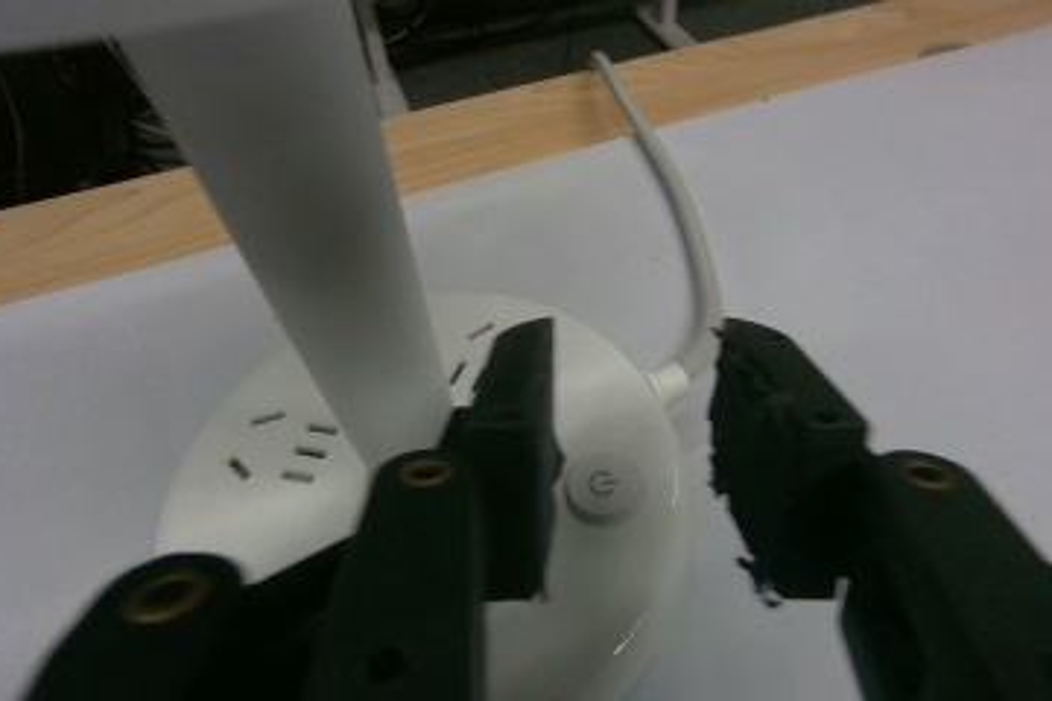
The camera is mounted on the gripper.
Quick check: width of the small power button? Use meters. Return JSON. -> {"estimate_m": 0.016}
